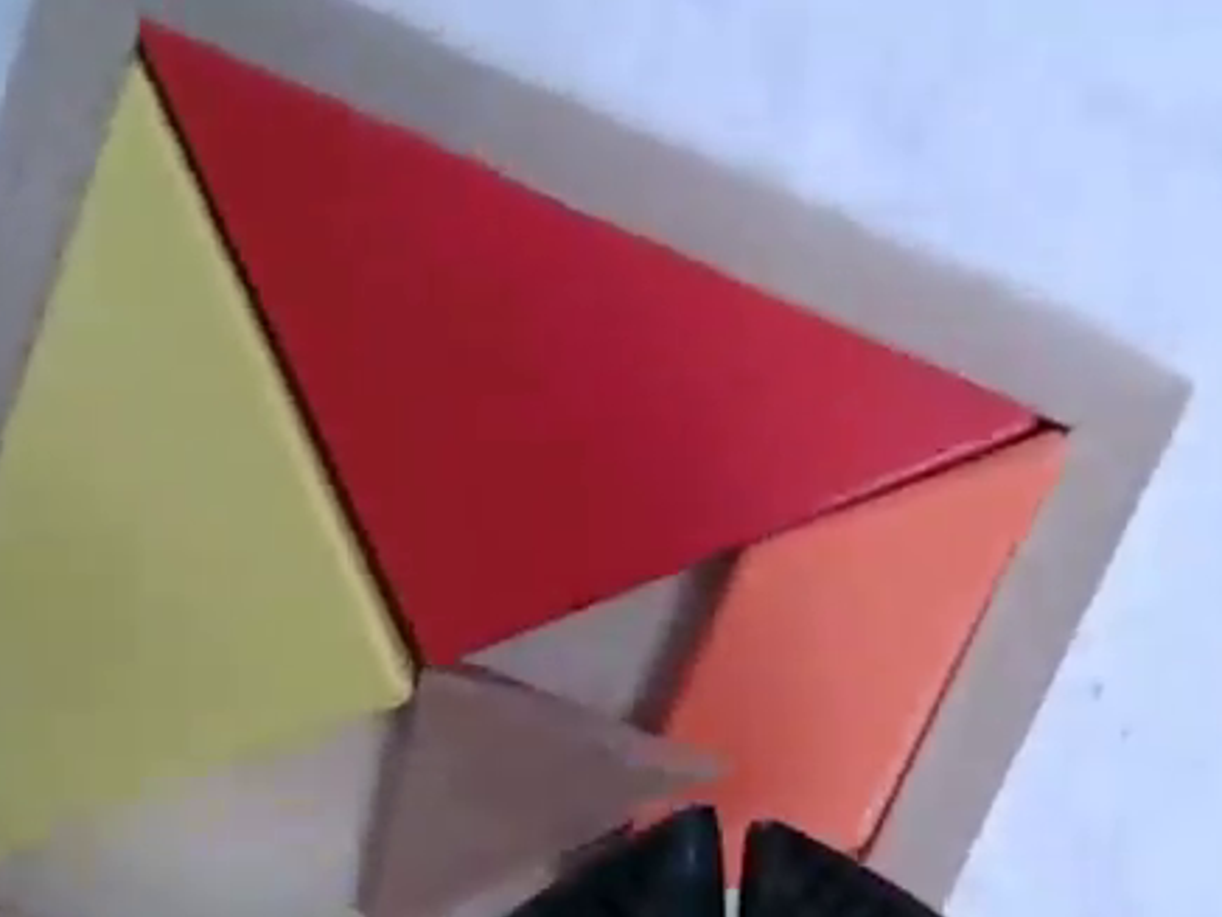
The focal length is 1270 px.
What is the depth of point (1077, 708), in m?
0.153
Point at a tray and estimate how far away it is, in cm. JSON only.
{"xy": [1111, 475], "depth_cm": 13.8}
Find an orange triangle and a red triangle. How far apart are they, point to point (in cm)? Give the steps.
Orange triangle: at (856, 649), depth ≈ 14.2 cm
Red triangle: at (570, 413), depth ≈ 13.7 cm
Difference across the image ≈ 4.0 cm
Depth difference = 14.2 − 13.7 = 0.5 cm
Distance = √(difference across the image² + depth difference²) = √(4.0² + 0.5²) = 4.0 cm
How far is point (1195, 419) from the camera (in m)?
0.148
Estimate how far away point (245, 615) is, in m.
0.141
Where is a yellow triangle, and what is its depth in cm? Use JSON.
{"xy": [124, 528], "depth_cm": 14.0}
